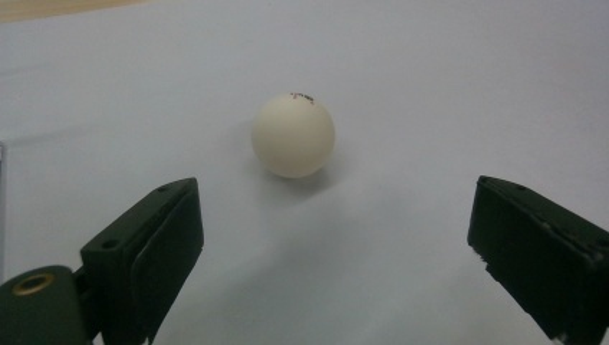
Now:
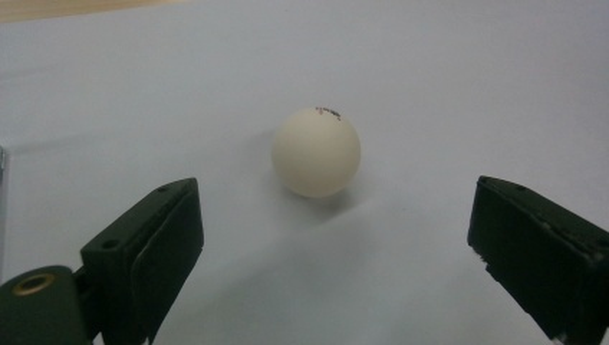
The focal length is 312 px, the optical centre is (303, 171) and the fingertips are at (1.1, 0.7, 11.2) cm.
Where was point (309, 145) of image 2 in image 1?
[285, 130]
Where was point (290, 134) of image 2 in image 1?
[268, 120]
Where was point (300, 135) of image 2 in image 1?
[277, 120]
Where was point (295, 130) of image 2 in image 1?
[271, 115]
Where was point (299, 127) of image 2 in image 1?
[275, 112]
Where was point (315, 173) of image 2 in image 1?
[292, 156]
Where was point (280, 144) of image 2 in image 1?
[259, 130]
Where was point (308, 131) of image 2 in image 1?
[283, 116]
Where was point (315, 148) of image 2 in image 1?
[290, 132]
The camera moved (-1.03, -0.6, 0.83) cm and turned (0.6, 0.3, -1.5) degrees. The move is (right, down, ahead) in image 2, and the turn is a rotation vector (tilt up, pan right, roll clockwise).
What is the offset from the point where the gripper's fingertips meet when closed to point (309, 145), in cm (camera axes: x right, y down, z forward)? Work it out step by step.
In image 1: (285, 130)
Lens distortion: small
Corrected for the turn = (285, 130) rotated by (-0.6, -0.3, 1.5) degrees = (284, 133)
Disparity in x = 284 - 309 = -25 px
Pixels from centre = 284 - 303 = -19 px
Depth = (focal length * move right - pixels from centre * move ahead) / disparity = (312 * (-1.03) - (-19) * 0.83) / (-25) = (-321.36 - (-15.77)) / (-25) = -305.59 / (-25) = 12.2 cm
Right of the camera = (x - centre x) * depth / focal length = (309 - 303) * 12.2 / 312 = 0.2 cm
Down from the camera = (y - centre y) * depth / focal length = (145 - 171) * 12.2 / 312 = -1.0 cm
From the fingertips = (right, down, depth) - fingertips = (0.2, -1.0, 12.2) - (1.1, 0.7, 11.2) = (-0.9, -1.7, 1.0) cm
Would closing now pinch that exact spot? maybe
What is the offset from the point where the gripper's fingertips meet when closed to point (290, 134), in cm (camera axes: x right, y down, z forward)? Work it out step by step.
In image 1: (268, 120)
Lens distortion: small
Corrected for the turn = (268, 120) rotated by (-0.6, -0.3, 1.5) degrees = (268, 122)
Disparity in x = 268 - 290 = -22 px
Pixels from centre = 268 - 303 = -35 px
Depth = (focal length * move right - pixels from centre * move ahead) / disparity = (312 * (-1.03) - (-35) * 0.83) / (-22) = (-321.36 - (-29.05)) / (-22) = -292.31 / (-22) = 13.3 cm
Right of the camera = (x - centre x) * depth / focal length = (290 - 303) * 13.3 / 312 = -0.6 cm
Down from the camera = (y - centre y) * depth / focal length = (134 - 171) * 13.3 / 312 = -1.6 cm
From the fingertips = (right, down, depth) - fingertips = (-0.6, -1.6, 13.3) - (1.1, 0.7, 11.2) = (-1.7, -2.3, 2.1) cm
Would closing now pinch that exact spot? no
